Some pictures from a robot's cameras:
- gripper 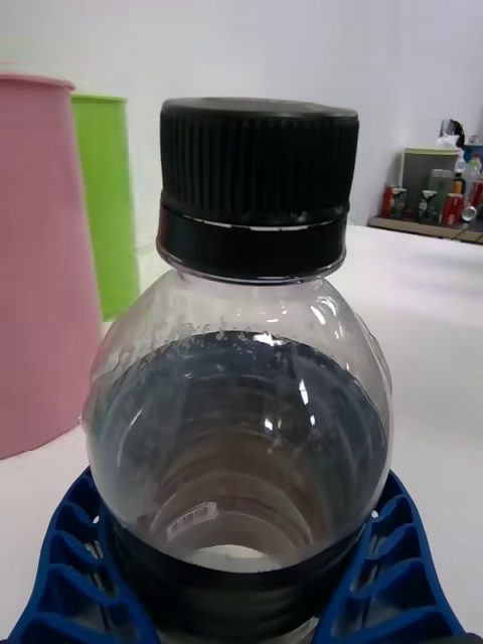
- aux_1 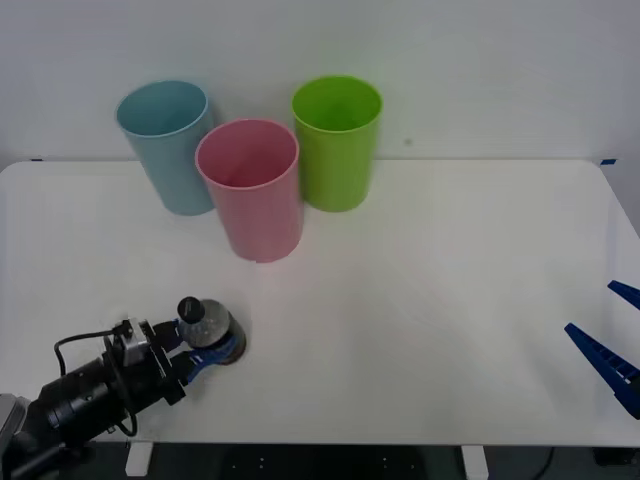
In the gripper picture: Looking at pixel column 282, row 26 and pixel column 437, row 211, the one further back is pixel column 437, row 211.
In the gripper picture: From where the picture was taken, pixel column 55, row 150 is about 22.5 cm away.
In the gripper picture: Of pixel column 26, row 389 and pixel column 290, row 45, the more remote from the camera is pixel column 290, row 45.
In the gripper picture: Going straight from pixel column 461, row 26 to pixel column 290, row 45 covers 132.2 cm.
